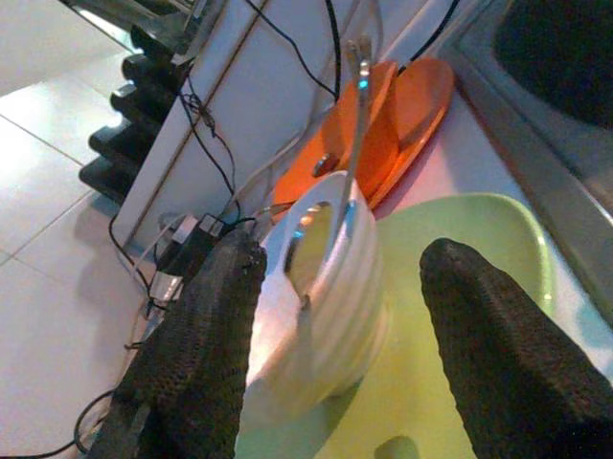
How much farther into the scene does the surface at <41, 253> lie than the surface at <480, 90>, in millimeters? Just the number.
376
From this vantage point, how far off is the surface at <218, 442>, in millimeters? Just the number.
66
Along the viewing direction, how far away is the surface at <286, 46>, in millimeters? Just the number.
494
